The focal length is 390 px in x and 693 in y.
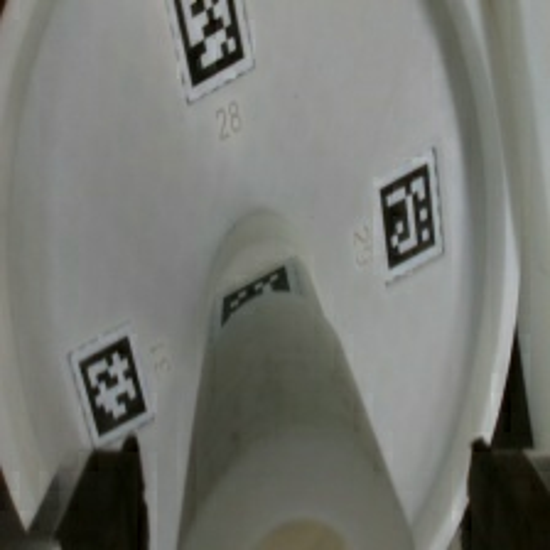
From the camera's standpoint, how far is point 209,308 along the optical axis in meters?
0.146

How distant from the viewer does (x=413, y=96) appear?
0.151 metres

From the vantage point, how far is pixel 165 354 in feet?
0.508

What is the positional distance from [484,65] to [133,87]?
0.420 feet

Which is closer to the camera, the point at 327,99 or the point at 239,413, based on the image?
the point at 239,413

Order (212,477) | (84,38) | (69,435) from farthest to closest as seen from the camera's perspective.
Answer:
1. (69,435)
2. (84,38)
3. (212,477)

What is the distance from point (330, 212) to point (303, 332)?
0.075 meters

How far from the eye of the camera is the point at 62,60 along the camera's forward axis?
5.21 inches

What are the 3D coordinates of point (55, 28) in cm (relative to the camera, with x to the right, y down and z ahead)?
(-7.5, -4.6, 13.0)

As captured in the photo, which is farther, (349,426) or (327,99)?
(327,99)

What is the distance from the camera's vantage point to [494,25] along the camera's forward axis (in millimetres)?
140

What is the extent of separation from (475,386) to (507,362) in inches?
0.57

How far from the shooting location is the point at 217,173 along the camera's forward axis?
146mm

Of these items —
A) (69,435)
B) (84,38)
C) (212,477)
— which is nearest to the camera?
(212,477)

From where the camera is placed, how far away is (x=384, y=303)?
0.164 m

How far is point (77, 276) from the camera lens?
145 millimetres

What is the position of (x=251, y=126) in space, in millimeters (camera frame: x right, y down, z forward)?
(-10, -30, 145)

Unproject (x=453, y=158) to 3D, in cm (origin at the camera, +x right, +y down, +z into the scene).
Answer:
(7.0, -2.5, 15.7)

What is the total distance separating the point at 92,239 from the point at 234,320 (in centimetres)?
7.6

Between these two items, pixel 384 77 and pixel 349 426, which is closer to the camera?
pixel 349 426

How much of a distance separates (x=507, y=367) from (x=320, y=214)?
0.279 ft

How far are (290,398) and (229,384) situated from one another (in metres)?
0.017

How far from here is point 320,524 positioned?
5.9 centimetres
